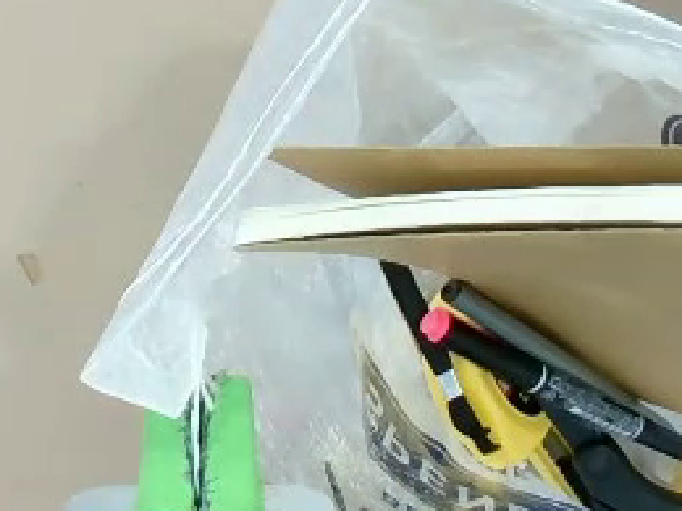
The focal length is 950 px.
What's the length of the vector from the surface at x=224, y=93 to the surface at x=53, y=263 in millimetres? 95 mm
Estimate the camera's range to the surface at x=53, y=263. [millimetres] 349 mm
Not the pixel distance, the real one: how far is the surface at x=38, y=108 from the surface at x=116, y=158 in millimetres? 37 mm
